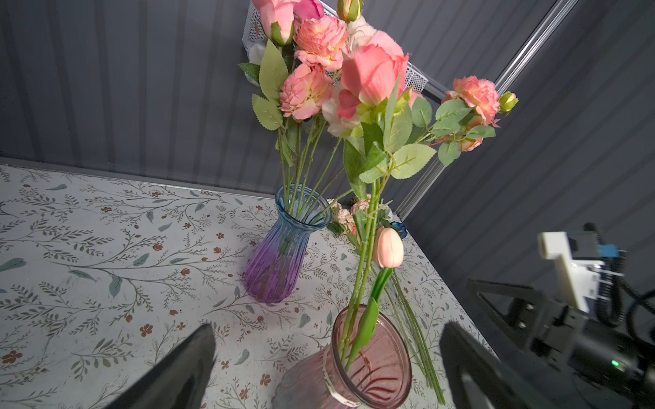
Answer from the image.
<question>Would a hand coming straight in from the right edge of the frame pass the pink vase seen at (376, 382)'s horizontal position before reaching the purple vase seen at (274, 267)'s?</question>
<answer>Yes</answer>
<question>If a sheet slid horizontally across the camera's lens and covered the pink vase seen at (376, 382) before the purple vase seen at (274, 267), which side did it come in from, left or right?</question>
<answer>Right</answer>
